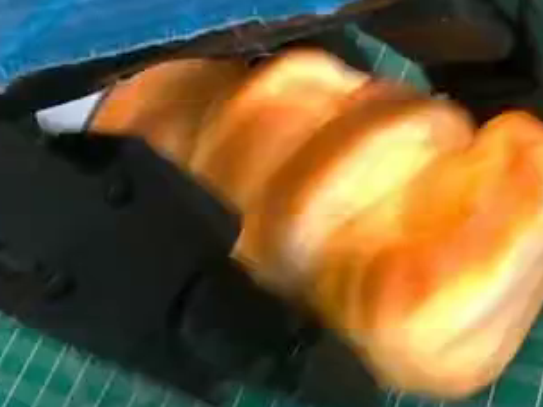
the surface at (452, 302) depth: 0.11 meters
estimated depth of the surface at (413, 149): 0.12 meters
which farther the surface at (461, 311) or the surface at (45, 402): the surface at (45, 402)
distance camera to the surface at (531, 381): 0.14 meters
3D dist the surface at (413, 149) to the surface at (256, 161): 0.03 meters
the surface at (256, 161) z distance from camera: 0.13 meters
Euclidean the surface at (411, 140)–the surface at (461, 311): 0.03 meters
